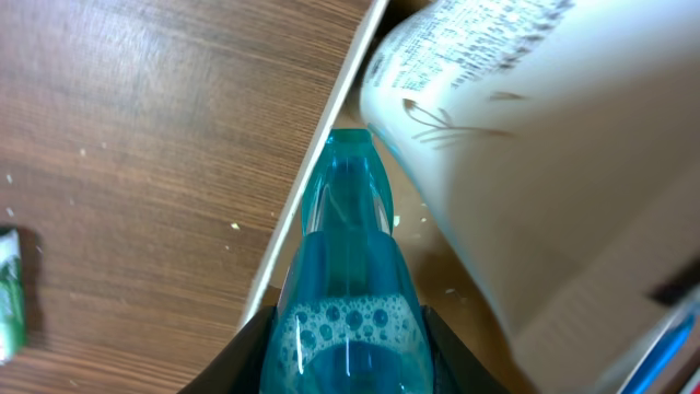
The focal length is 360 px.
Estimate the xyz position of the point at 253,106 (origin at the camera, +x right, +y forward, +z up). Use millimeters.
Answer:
(-62, 224, 58)

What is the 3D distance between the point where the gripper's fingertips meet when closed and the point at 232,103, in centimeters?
17.4

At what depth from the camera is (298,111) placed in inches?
8.92

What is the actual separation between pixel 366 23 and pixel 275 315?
0.190 meters

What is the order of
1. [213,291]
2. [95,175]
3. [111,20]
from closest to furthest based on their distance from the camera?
[111,20] → [95,175] → [213,291]

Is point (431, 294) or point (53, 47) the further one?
point (431, 294)

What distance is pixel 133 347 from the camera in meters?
0.259

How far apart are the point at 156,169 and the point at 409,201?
16.8 cm

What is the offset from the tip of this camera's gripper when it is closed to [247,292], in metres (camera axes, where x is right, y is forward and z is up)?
(-0.073, 0.160, -0.034)

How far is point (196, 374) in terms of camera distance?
0.269m

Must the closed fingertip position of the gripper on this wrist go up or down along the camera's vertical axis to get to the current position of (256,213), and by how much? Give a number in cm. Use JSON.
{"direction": "up", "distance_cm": 2.3}

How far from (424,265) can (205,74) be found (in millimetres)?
196

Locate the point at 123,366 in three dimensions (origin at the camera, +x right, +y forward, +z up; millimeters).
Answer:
(-170, 262, -125)

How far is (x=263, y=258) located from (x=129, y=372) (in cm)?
13.8

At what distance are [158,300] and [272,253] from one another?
89 mm

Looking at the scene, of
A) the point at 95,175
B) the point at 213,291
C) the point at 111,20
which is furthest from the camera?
the point at 213,291

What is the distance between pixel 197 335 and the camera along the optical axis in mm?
261

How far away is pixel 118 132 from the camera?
0.723ft

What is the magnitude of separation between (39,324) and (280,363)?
0.279m

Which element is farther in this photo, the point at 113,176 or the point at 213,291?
the point at 213,291

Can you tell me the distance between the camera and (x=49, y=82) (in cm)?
21.0

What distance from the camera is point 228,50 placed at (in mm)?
214

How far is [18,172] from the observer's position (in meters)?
0.221

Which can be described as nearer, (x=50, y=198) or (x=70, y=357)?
(x=50, y=198)

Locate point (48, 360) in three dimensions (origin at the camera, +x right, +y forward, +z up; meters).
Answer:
(-0.220, 0.256, -0.118)

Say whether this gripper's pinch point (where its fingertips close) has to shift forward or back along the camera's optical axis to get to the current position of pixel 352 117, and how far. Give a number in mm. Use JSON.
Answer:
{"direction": "forward", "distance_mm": 135}

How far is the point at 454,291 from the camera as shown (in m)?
0.269
